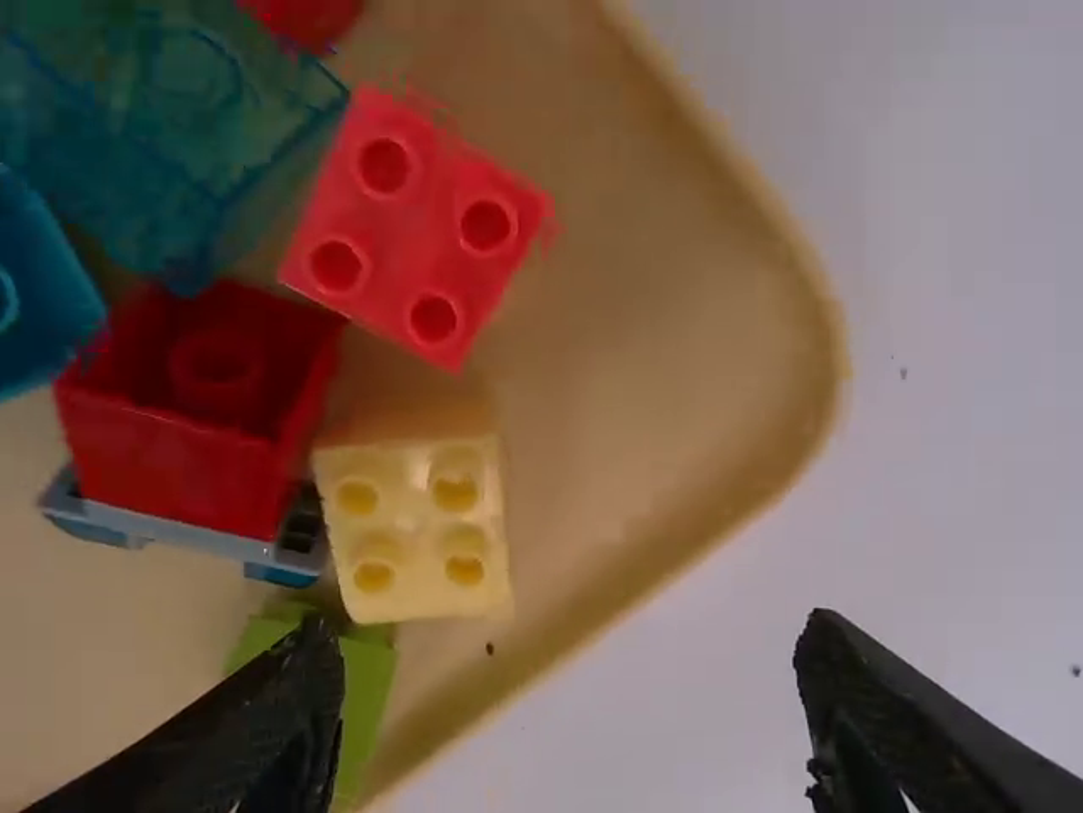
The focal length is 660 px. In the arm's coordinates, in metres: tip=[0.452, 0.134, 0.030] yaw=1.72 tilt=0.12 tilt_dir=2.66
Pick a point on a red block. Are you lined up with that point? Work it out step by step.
Red block: at (193, 405)
Spot straight below the gripper: (541, 491)
Offset right in the picture ~ -0.055 m
Offset up in the picture ~ 0.032 m
Picture right, in the arm's axes = (cos(yaw), sin(yaw)) = (cos(1.72), sin(1.72)) = (-0.149, 0.989)
Picture up, in the arm's axes = (-sin(yaw), cos(yaw)) = (-0.989, -0.149)
Move = offset right * picture right + offset up * picture up = -0.055 * (-0.149, 0.989) + 0.032 * (-0.989, -0.149) = (-0.023, -0.059) m
Target = tip + move = (0.452, 0.134) + (-0.023, -0.059) = (0.429, 0.075) m
Distance to move = sqrt((-0.023)**2 + (-0.059)**2) = 0.063 m
Lined up (within 0.02 m)? 0.063 >= 0.02, so no
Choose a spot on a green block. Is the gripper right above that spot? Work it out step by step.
Green block: at (366, 647)
Spot straight below the gripper: (541, 491)
Offset right in the picture ~ -0.039 m
Offset up in the picture ~ -0.031 m
Picture right, in the arm's axes = (cos(yaw), sin(yaw)) = (cos(1.72), sin(1.72)) = (-0.149, 0.989)
Picture up, in the arm's axes = (-sin(yaw), cos(yaw)) = (-0.989, -0.149)
Move = offset right * picture right + offset up * picture up = -0.039 * (-0.149, 0.989) + (-0.031) * (-0.989, -0.149) = (0.036, -0.034) m
Target = tip + move = (0.452, 0.134) + (0.036, -0.034) = (0.488, 0.100) m
Distance to move = sqrt(0.036**2 + (-0.034)**2) = 0.050 m
Lined up (within 0.02 m)? 0.050 >= 0.02, so no
